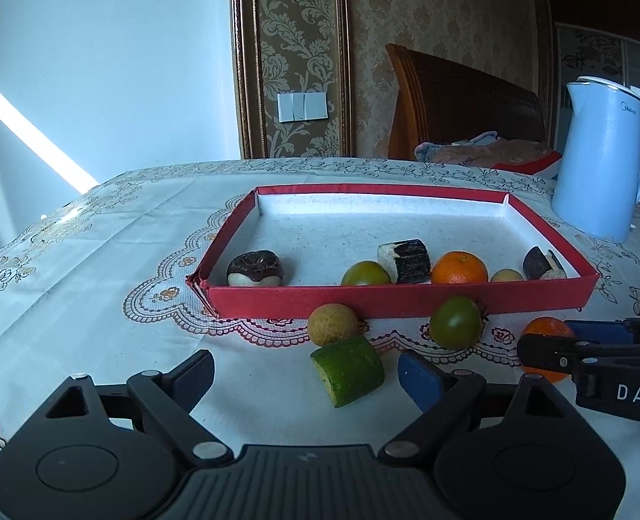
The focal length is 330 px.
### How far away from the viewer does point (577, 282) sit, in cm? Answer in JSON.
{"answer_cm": 19.9}

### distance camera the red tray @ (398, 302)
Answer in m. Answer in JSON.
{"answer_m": 0.208}

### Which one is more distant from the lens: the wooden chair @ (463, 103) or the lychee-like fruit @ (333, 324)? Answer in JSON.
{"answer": "wooden chair"}

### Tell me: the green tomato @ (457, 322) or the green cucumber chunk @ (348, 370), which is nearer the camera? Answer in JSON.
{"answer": "green cucumber chunk"}

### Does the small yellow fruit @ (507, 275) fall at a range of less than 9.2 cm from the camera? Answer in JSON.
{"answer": false}

